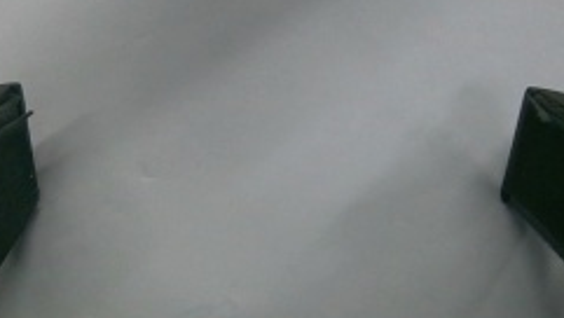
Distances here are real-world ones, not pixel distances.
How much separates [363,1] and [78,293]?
86 mm

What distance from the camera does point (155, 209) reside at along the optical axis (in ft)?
0.312

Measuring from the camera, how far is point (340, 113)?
10.6 centimetres

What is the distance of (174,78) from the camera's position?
105mm

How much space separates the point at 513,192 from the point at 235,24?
0.065 metres

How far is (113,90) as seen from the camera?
4.02 inches

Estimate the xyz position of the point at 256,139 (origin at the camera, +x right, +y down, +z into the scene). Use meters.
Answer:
(-0.005, -0.004, 0.102)

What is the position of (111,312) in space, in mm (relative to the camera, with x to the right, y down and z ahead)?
(-30, 27, 88)

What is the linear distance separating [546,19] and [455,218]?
55 millimetres

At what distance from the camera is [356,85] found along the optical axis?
10.9 cm

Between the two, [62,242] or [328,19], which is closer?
[62,242]

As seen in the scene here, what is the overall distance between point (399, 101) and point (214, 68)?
39 mm

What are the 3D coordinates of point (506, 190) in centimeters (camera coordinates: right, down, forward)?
(4.2, 0.6, 10.1)

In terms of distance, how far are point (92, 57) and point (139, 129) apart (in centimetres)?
2.0

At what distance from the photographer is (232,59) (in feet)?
0.353

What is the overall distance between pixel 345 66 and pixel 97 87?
2.07 inches

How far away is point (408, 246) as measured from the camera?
98mm

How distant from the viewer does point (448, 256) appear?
0.099 metres

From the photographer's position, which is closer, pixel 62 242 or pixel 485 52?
pixel 62 242

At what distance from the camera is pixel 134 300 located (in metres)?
0.089

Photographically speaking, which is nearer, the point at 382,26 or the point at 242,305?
the point at 242,305
